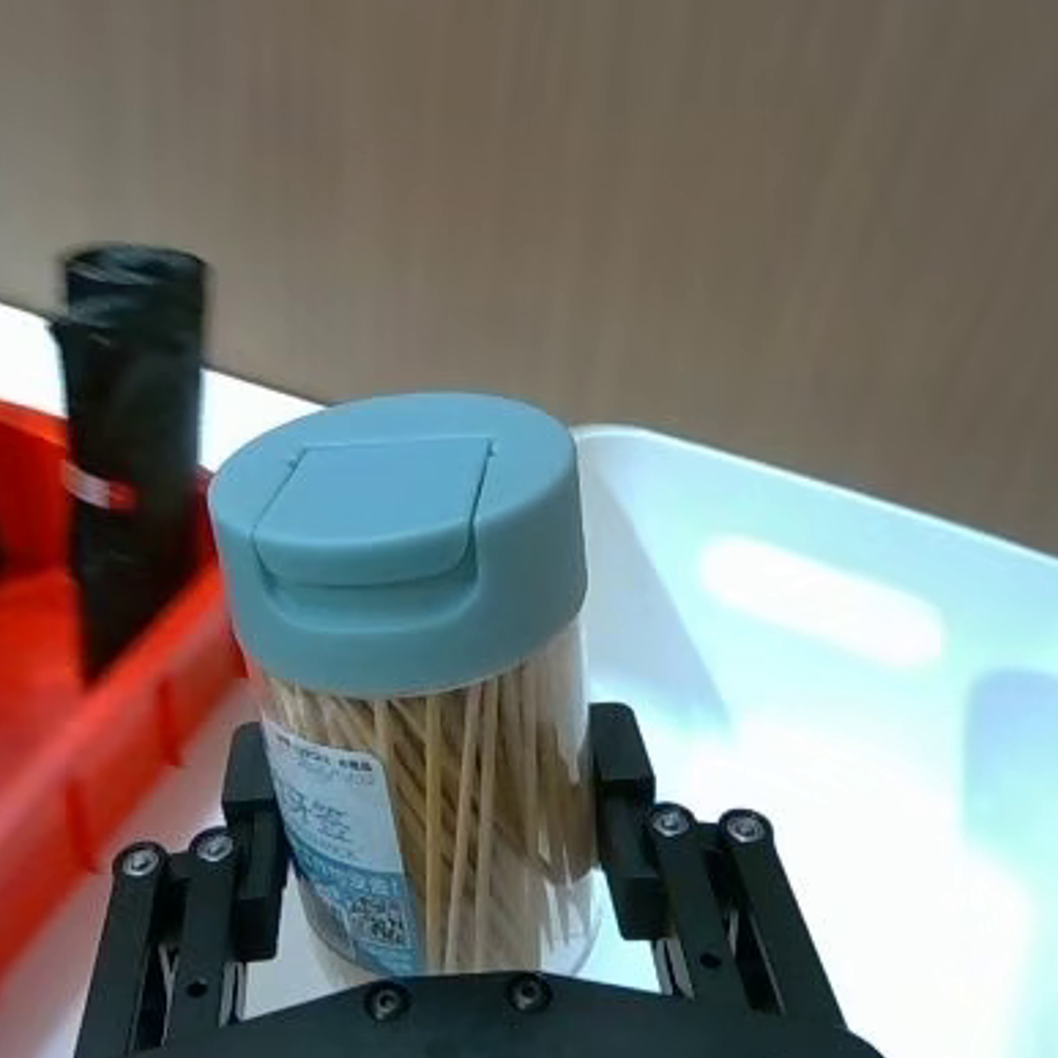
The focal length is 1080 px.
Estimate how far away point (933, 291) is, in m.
0.413
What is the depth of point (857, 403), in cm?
45.1
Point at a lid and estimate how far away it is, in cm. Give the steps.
Position in the image: (400, 539)
Edge pixels: (225, 577), (577, 513)
Size in pixels = √((577 − 225)² + (577 − 513)²) = 358 px
True size ≈ 4.1 cm
Depth = focal length × true size / size in pixels = 1080 × 4.1 / 358 = 12.4 cm
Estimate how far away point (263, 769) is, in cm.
14.7
